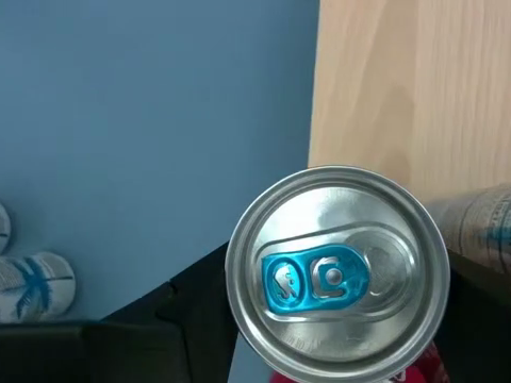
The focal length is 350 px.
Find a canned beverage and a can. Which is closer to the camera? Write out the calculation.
Canned beverage: at (339, 260), depth ~ 7.9 cm
Can: at (12, 290), depth ~ 22.6 cm
Comparison: 7.9 < 22.6
Answer: canned beverage
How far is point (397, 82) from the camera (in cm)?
24.5
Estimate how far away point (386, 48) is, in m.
0.247
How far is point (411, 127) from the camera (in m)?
0.242
